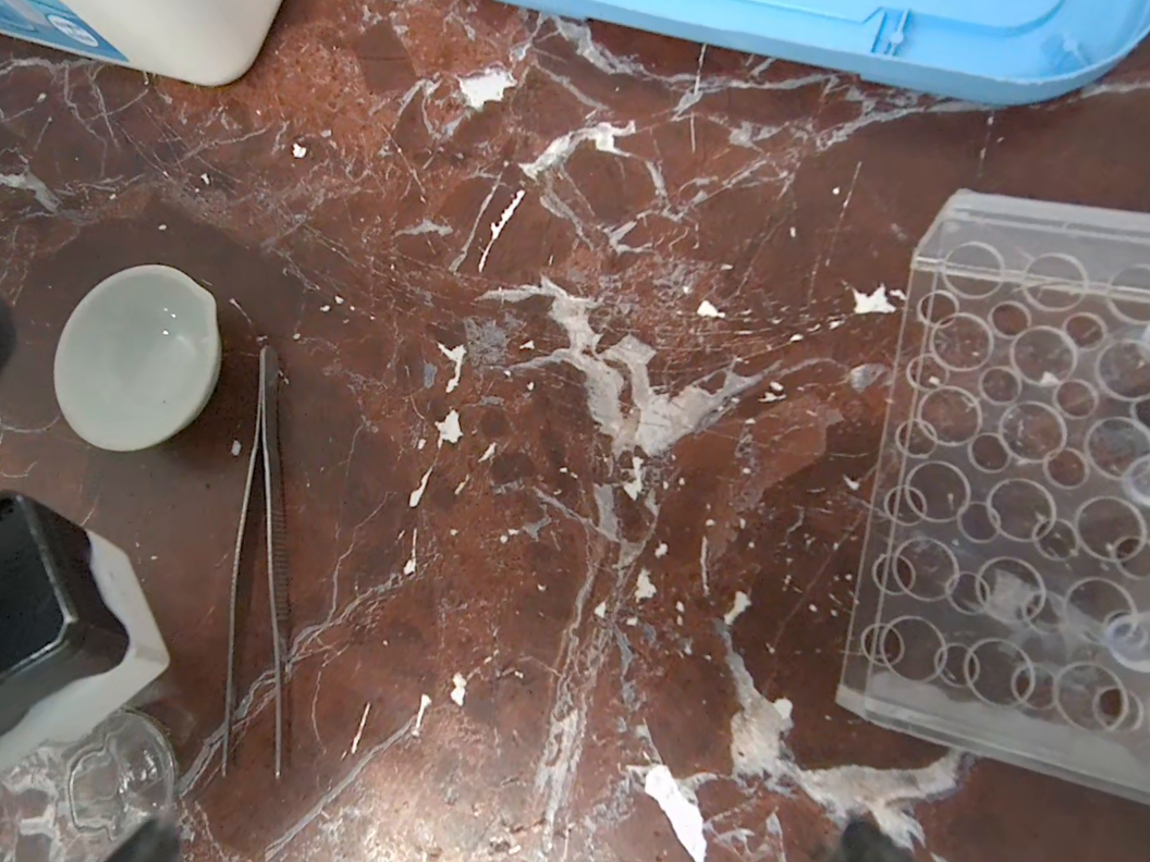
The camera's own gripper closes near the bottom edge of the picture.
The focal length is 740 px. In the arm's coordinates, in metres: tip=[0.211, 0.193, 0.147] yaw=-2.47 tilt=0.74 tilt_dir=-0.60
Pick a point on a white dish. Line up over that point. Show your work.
White dish: pixel (135, 367)
Going straight down, the gripper lands at: (605, 718)
Gap right in the image ≈ -0.168 m
Gap up in the image ≈ 0.113 m
Image right, in the arm's axes = (cos(yaw), sin(yaw)) = (cos(-2.47), sin(-2.47)) = (-0.783, -0.622)
Image up, in the arm's axes = (-sin(yaw), cos(yaw)) = (0.622, -0.783)
Move = gap right × image right + gap up × image up = -0.168 × (-0.783, -0.622) + 0.113 × (0.622, -0.783) = (0.202, 0.016) m
Goal = tip + move = (0.211, 0.193) + (0.202, 0.016) = (0.413, 0.209) m
Distance to move = √(0.202² + 0.016²) = 0.203 m
Lined up to begin with (within 0.02 m)? 0.203 ≥ 0.02, so no
